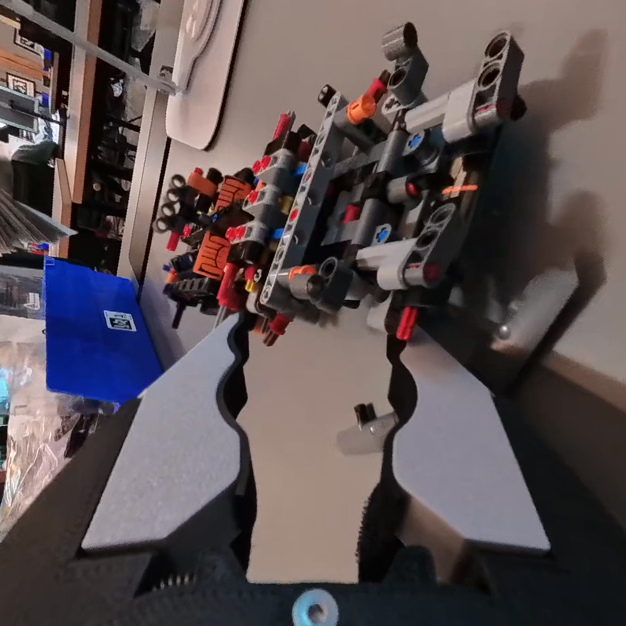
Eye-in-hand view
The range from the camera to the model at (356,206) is 13 centimetres.
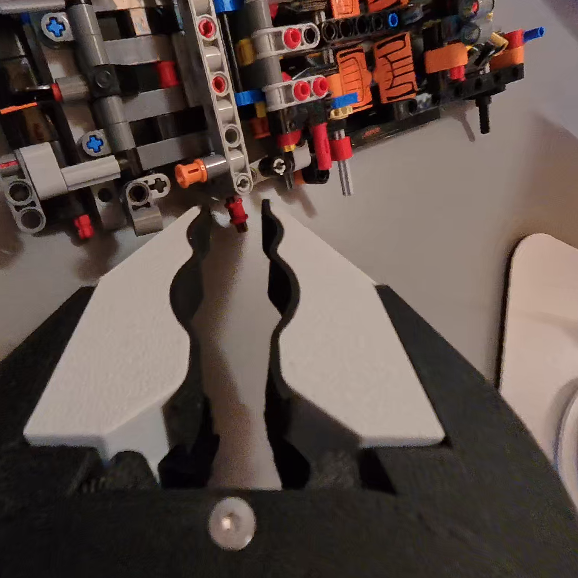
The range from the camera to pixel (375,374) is 8 centimetres.
